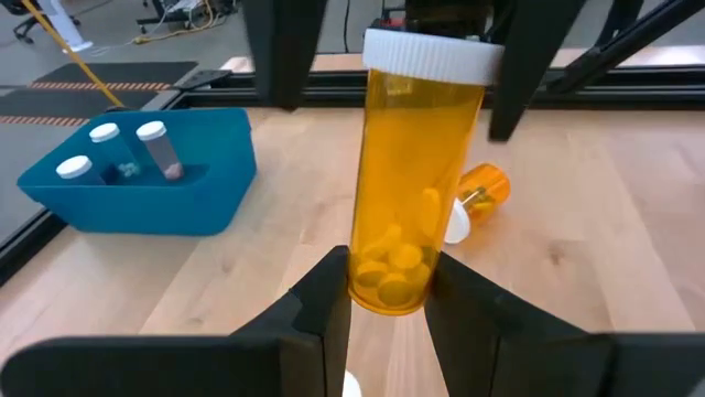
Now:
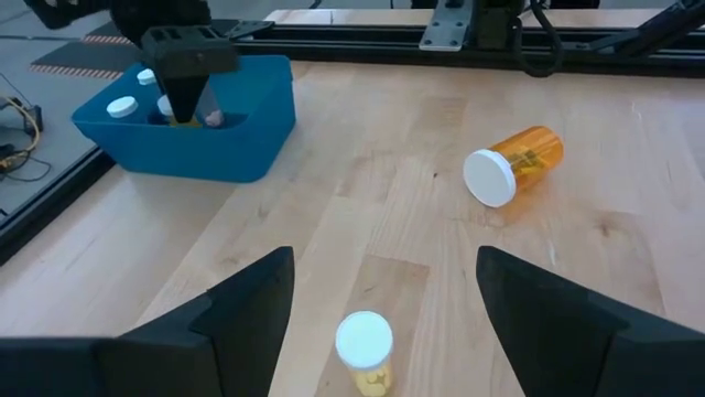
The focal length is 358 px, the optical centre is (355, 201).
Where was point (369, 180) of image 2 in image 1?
[332, 225]
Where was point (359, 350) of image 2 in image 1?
out of view
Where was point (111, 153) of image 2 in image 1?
[62, 215]
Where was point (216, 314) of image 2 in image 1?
on the gripper
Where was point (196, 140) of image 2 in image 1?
[154, 198]
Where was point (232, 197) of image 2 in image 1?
[196, 252]
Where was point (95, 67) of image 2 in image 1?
[45, 115]
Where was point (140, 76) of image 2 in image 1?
[93, 134]
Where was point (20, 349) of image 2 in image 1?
on the gripper
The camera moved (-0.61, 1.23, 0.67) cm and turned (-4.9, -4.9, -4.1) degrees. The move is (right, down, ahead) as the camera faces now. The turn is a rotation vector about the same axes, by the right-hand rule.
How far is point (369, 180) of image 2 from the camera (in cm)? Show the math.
Match in image 1: (332, 225)
Lens distortion: small
Without the rotation = (332, 225) rotated by (4.9, 4.9, 4.1) degrees = (362, 194)
Disparity in y = 194 - 180 = 14 px
Pixels from centre = 194 - 201 = -7 px
Depth = (focal length * move down - pixels from centre * move ahead) / disparity = (358 * 1.23 - (-7) * 0.67) / 14 = (440.34 - (-4.69)) / 14 = 445.03 / 14 = 31.8 cm
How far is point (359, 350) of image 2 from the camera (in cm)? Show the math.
Match in image 1: out of view, so can't triangulate
Estimated depth: about 15.8 cm
